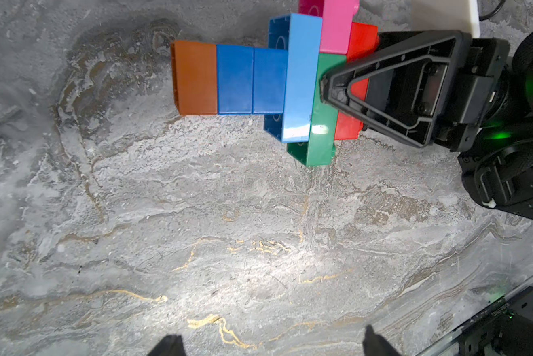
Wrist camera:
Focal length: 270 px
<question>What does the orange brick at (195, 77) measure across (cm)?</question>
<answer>About 2.2 centimetres across.</answer>
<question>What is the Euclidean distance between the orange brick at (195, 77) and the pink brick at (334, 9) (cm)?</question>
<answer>8.6 centimetres or so.</answer>
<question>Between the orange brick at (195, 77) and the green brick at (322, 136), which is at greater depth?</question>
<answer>The more distant is the green brick.</answer>
